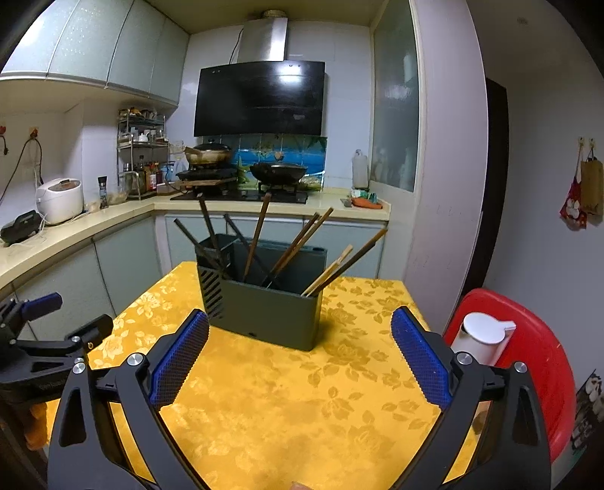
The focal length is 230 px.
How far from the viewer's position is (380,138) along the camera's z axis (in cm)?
120.1

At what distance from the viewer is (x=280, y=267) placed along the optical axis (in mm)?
361

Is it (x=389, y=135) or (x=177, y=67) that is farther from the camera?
(x=177, y=67)

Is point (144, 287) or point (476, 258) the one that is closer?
point (144, 287)

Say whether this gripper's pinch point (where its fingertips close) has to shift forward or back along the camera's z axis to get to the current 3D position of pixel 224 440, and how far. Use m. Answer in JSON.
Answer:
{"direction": "forward", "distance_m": 0.067}

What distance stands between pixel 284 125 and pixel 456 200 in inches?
41.65

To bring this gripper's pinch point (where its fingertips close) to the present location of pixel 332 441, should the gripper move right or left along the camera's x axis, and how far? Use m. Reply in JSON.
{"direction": "right", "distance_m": 0.038}

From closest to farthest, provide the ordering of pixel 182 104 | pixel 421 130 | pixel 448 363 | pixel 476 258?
1. pixel 448 363
2. pixel 421 130
3. pixel 182 104
4. pixel 476 258

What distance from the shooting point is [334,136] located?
4.613 feet

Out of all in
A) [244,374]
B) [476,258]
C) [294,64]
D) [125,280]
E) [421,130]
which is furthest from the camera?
[476,258]

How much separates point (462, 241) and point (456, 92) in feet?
1.90

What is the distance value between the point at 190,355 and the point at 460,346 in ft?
2.00

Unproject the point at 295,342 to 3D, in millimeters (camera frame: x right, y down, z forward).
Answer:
(-8, 157, 363)

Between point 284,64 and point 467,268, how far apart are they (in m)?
1.51

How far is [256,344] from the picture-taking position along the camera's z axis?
14.72 inches

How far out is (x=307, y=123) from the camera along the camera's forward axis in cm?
127.4

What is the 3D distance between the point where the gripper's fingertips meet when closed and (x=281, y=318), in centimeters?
23.6

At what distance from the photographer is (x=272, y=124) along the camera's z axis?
128.5 cm

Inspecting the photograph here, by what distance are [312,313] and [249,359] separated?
5.12 inches

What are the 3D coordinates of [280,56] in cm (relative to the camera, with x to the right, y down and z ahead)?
(-12.7, -126.2, 114.5)

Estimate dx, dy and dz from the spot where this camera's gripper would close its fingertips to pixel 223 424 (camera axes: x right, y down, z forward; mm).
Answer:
(-98, 189, 91)

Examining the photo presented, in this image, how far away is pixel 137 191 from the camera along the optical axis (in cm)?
113.0

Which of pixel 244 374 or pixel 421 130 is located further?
pixel 421 130

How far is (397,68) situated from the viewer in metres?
0.80

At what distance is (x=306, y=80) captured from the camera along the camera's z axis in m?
1.17

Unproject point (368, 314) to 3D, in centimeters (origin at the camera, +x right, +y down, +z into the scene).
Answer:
(14.6, 14.4, 47.0)

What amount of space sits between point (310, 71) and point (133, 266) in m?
1.50
